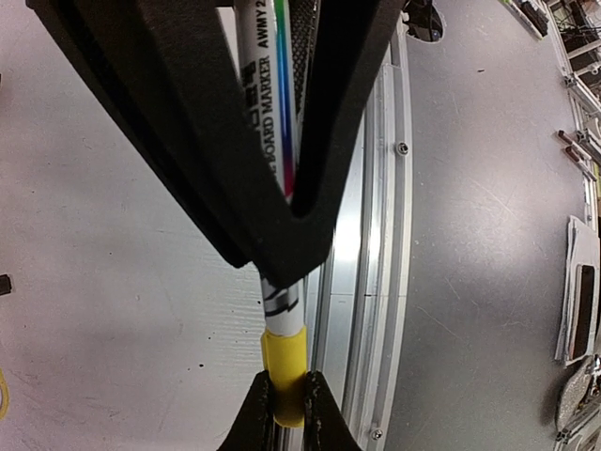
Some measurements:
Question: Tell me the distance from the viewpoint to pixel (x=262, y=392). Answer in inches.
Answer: Approximately 3.1 in.

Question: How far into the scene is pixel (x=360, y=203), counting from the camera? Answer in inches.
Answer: Approximately 9.5 in.

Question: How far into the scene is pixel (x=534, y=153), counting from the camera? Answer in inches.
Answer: Approximately 13.4 in.

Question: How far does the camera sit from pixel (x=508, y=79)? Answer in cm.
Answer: Approximately 33.9 cm.

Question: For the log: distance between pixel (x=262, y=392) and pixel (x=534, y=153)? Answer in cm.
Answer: Approximately 44.7 cm.

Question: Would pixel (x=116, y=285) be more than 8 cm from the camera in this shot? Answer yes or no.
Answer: Yes.

